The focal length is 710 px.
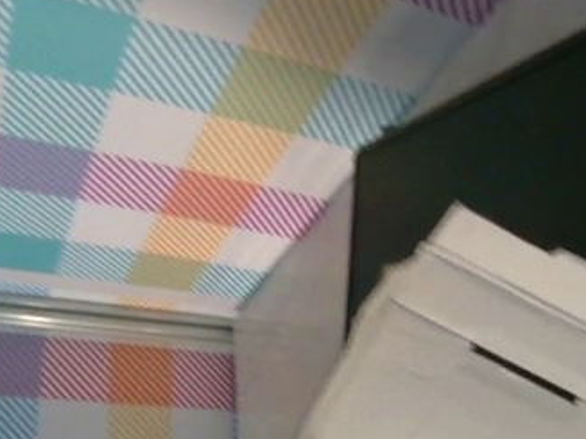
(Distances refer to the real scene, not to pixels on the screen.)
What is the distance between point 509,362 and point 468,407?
0.028 metres

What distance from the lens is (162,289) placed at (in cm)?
92.7

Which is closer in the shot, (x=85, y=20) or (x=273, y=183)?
(x=85, y=20)

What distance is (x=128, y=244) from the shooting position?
32.57 inches

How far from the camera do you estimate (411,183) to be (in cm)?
49.8

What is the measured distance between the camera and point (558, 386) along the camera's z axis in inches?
11.55

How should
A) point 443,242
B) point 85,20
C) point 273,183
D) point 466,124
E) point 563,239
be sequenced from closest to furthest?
1. point 443,242
2. point 563,239
3. point 466,124
4. point 85,20
5. point 273,183

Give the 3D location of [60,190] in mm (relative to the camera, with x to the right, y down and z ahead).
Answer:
(-241, -29, 727)

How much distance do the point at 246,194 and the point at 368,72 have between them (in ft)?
0.684

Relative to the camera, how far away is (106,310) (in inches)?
37.42

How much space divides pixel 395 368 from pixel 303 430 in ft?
0.194

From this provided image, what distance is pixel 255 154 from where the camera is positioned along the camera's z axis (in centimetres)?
69.9

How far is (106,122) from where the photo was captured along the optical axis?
0.643 metres

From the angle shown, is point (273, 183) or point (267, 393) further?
point (267, 393)

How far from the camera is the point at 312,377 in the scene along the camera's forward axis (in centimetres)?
73.6

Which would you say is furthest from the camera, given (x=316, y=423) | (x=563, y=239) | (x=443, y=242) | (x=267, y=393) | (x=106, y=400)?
(x=106, y=400)

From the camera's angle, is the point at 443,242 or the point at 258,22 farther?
the point at 258,22

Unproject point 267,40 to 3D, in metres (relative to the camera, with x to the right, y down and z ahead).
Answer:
(-0.020, -0.143, 0.575)

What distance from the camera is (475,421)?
31.1 cm

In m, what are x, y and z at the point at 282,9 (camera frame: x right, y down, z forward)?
(-0.008, -0.159, 0.550)

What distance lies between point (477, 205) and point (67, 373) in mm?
666

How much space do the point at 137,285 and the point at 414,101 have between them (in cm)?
45.4

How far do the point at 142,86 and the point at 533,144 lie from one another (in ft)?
1.138
